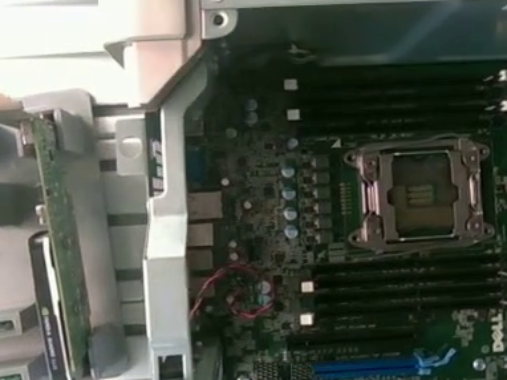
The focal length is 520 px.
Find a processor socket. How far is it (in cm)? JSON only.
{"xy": [421, 185], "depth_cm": 36.0}
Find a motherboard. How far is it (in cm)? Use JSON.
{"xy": [380, 209], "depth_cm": 35.4}
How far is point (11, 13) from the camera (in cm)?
37.8
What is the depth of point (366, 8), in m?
0.227
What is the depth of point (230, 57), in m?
0.317
